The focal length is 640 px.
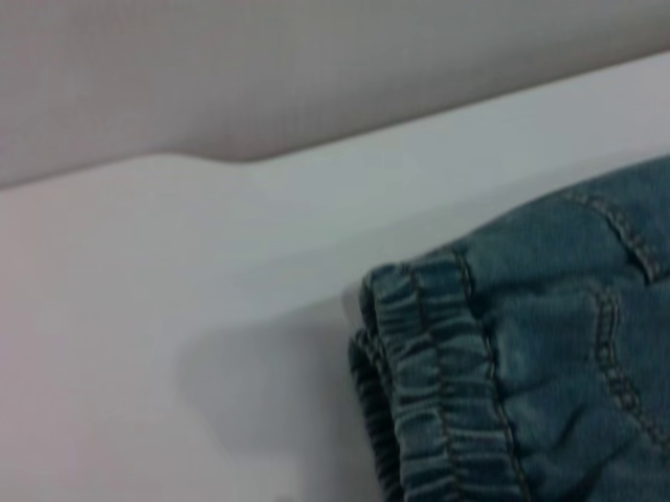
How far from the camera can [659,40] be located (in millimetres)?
429

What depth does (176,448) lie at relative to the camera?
25.6cm

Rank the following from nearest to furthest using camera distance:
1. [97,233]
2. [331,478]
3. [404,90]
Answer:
[331,478] → [97,233] → [404,90]

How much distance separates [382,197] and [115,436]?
168mm

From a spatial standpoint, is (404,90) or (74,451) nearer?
(74,451)

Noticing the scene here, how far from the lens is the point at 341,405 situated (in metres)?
0.266

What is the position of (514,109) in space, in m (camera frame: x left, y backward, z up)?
(-0.106, -0.363, 0.082)

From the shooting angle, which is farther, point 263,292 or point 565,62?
point 565,62

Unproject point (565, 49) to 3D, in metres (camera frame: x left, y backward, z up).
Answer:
(-0.148, -0.402, 0.128)

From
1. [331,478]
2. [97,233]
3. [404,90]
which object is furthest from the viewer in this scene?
[404,90]

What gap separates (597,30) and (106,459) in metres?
0.365

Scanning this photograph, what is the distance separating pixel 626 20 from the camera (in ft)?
1.310

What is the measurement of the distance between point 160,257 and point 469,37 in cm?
20.9

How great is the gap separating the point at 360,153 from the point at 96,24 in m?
0.142

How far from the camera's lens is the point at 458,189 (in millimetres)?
330

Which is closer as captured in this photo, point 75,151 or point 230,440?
point 230,440

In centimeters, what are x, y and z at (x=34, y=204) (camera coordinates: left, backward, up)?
(14.5, -31.9, 2.5)

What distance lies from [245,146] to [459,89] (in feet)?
0.451

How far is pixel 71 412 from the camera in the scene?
262mm

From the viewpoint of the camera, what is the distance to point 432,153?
0.344m

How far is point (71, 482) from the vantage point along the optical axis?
0.247 m

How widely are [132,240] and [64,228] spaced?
0.034 m

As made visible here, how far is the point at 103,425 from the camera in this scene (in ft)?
0.853
